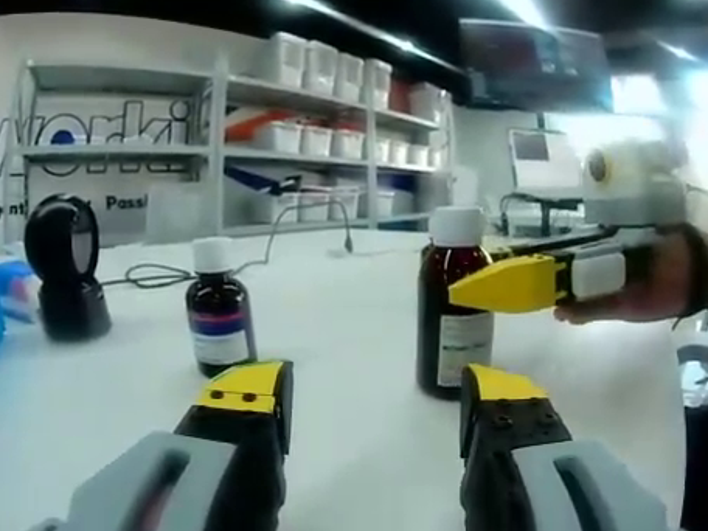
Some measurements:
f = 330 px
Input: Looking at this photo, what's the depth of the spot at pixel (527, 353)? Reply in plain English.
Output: Along the camera's viewing axis, the spot at pixel (527, 353) is 0.235 metres out.
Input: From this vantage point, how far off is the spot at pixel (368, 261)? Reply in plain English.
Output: The distance between the lens and the spot at pixel (368, 261) is 0.627 metres.
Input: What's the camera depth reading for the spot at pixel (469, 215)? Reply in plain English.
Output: From where the picture was taken, the spot at pixel (469, 215) is about 0.175 metres away.
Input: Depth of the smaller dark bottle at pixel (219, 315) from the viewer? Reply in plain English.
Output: The estimated depth of the smaller dark bottle at pixel (219, 315) from the camera is 0.200 metres.
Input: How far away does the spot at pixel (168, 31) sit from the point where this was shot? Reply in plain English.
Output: Seen from the camera, the spot at pixel (168, 31) lies at a depth of 1.324 metres.
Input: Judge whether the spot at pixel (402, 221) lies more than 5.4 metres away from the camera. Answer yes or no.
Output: No
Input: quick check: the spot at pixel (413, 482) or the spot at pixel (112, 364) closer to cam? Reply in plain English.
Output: Between the spot at pixel (413, 482) and the spot at pixel (112, 364), the one that comes first in depth is the spot at pixel (413, 482).
